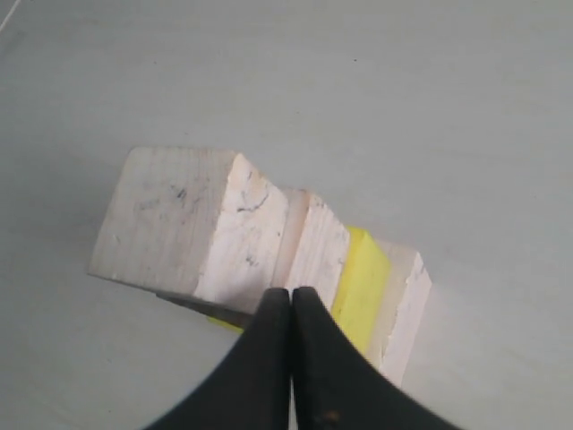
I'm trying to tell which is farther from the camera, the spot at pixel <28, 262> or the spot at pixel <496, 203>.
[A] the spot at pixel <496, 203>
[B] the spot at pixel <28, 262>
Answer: B
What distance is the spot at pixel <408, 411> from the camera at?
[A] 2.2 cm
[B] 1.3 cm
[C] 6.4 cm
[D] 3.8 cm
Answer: C
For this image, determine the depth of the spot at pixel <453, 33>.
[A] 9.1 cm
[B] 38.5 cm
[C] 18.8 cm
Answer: B
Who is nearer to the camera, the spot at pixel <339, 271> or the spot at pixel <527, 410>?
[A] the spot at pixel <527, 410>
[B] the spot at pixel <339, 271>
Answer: B
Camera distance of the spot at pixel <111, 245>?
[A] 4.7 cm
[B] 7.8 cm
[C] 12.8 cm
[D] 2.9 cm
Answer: C
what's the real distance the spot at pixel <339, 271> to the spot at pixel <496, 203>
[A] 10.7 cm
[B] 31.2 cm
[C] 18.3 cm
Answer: C
